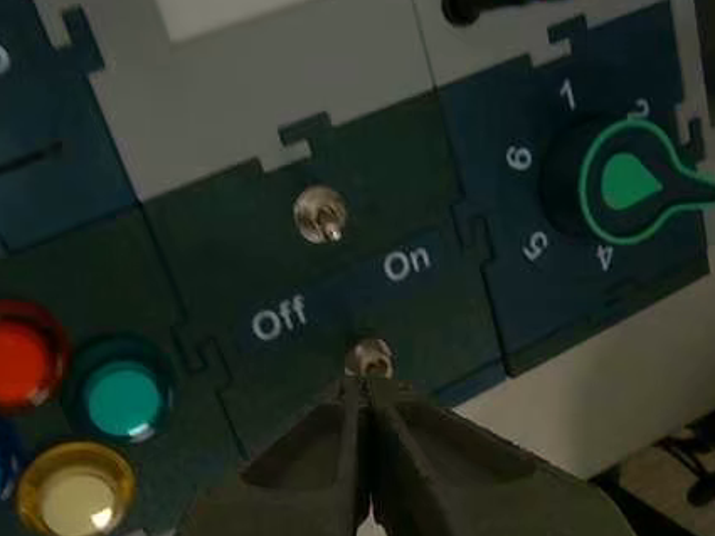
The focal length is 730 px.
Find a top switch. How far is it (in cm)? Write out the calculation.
Location: (322, 215)
Edge pixels: (320, 185), (320, 242)
Span in the image = 242 - 185 = 57 px
Actual span ≈ 1.8 cm
Depth = focal length * actual span / span in the image = 730 * 1.8 / 57 = 23.1 cm
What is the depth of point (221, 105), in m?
0.210
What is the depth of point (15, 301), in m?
0.201
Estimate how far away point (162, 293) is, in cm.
21.6
